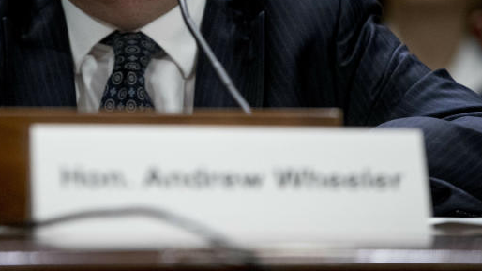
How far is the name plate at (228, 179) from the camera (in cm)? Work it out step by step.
Opposite edges: (31, 187), (429, 187)
Real size ≈ 39.3 cm
Apparent size = 429 - 31 = 398 px
Focal length ≈ 2450 px
Distance from the camera = focal length · real size / apparent size = 2450 · 39.3 / 398 = 241.9 cm
